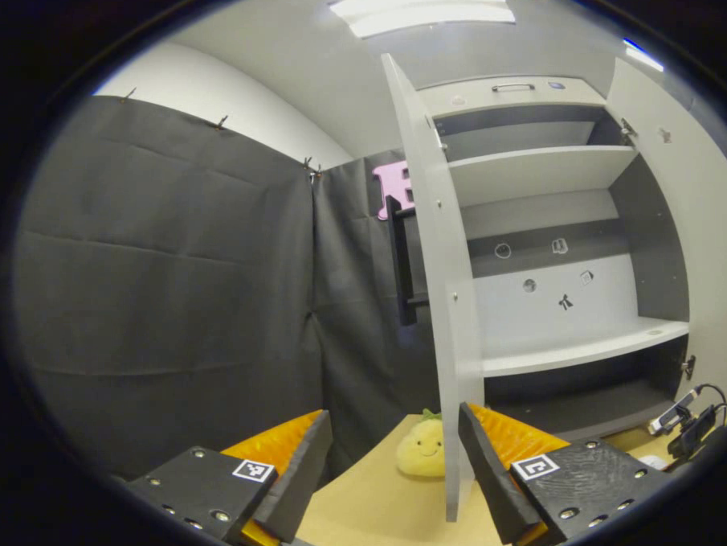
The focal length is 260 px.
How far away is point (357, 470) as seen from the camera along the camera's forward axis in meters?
0.583

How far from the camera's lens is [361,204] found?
4.355 feet

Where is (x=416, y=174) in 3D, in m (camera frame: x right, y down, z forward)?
(0.050, -0.111, 0.234)

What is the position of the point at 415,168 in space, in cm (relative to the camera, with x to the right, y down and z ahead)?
(5.0, -12.0, 23.5)

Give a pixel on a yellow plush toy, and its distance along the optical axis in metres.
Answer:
(422,451), 0.573 metres

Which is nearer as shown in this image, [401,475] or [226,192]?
[401,475]

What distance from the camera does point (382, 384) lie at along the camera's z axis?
1.136 meters

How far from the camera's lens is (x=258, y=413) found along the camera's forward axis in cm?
85.2

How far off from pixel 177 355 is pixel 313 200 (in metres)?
1.178

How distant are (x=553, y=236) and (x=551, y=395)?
1.750 feet

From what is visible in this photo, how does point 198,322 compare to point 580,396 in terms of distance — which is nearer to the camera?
point 580,396

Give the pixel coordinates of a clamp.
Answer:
(690, 419)

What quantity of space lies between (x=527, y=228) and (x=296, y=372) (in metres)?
1.155

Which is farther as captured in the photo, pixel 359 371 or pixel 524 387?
pixel 359 371

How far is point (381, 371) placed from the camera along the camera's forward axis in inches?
45.20

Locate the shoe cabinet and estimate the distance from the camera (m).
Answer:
(562,262), 0.596 m

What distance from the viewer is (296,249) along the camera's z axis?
4.336 ft

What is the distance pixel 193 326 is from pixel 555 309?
1194 mm

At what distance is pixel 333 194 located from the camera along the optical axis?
141.4cm

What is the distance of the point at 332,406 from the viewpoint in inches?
48.50
